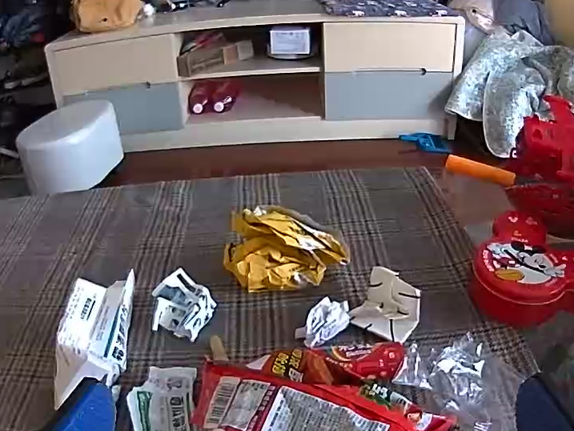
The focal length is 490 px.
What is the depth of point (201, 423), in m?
0.35
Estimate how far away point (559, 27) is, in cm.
164.0
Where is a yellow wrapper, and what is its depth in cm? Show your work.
Location: (283, 248)
Endpoints: (224, 251), (343, 243)
Size in the image = sqrt((343 - 224)^2 + (251 - 243)^2) = 119 px
True size: about 12.6 cm
Distance = focal length * true size / size in the image = 490 * 12.6 / 119 = 51.9 cm
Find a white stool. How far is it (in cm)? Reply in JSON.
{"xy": [70, 151], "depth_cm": 135.5}
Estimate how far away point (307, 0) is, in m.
1.72
